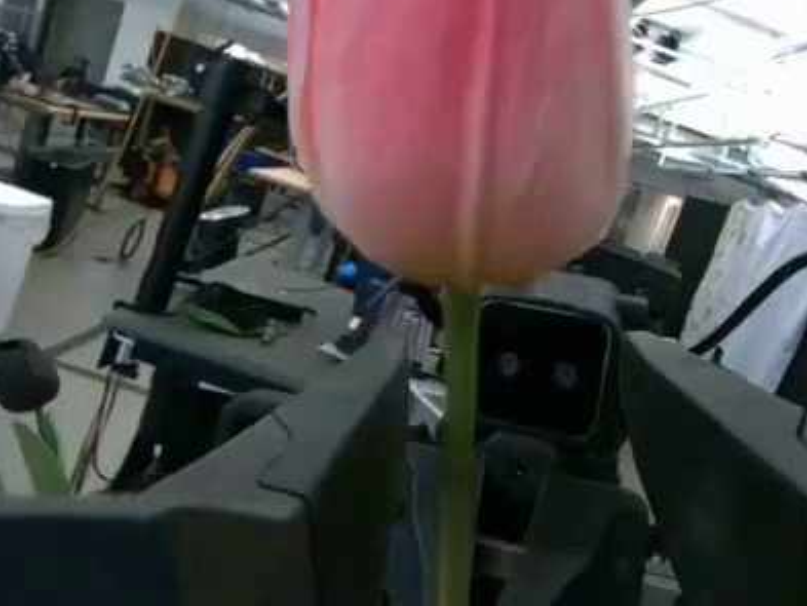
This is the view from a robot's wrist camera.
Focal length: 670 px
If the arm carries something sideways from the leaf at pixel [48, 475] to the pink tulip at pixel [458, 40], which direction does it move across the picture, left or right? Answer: right
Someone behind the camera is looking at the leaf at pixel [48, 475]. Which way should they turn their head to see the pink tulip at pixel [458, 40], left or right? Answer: right
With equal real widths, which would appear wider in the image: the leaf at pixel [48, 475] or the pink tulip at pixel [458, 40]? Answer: the pink tulip
